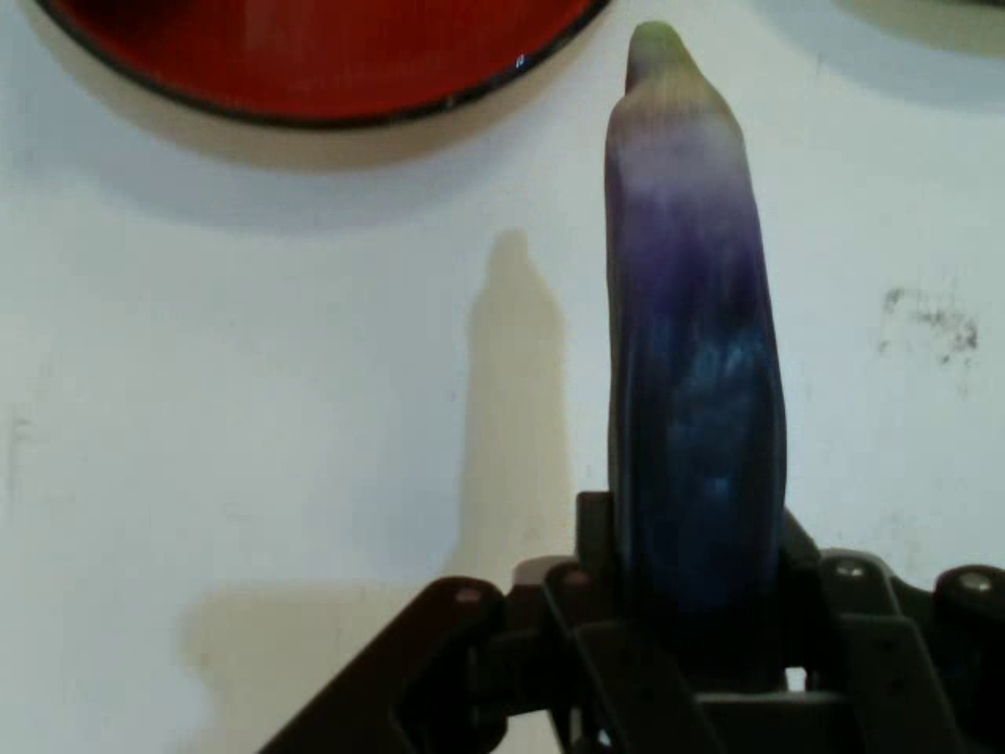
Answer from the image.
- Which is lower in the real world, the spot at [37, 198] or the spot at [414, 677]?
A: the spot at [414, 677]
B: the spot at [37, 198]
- B
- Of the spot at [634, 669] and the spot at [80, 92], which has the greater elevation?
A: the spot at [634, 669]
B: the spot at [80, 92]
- A
